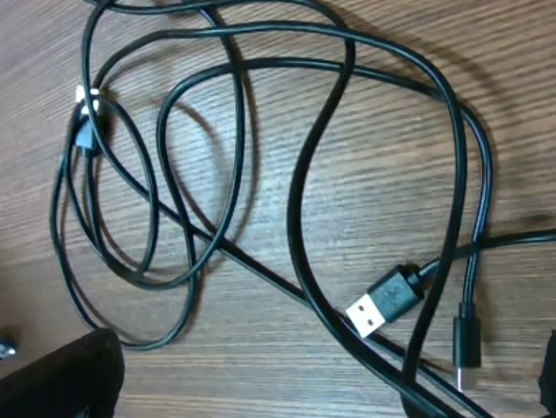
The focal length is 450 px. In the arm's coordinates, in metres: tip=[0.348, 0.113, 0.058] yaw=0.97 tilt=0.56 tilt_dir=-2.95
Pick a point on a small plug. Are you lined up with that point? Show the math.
Small plug: pixel (467, 322)
Where the gripper would land: (415, 282)
Offset right in the picture ≈ 0.018 m
Offset up in the picture ≈ -0.011 m
Picture right, in the arm's axes = (cos(yaw), sin(yaw)) = (cos(0.97), sin(0.97)) = (0.565, 0.825)
Picture up, in the arm's axes = (-sin(yaw), cos(yaw)) = (-0.825, 0.565)
Move = offset right · picture right + offset up · picture up = 0.018 · (0.565, 0.825) + (-0.011) · (-0.825, 0.565) = (0.019, 0.009) m
Goal = tip + move = (0.348, 0.113) + (0.019, 0.009) = (0.367, 0.122) m
Distance to move = √(0.019² + 0.009²) = 0.021 m
Lined up (within 0.02 m)? 0.021 ≥ 0.02, so no
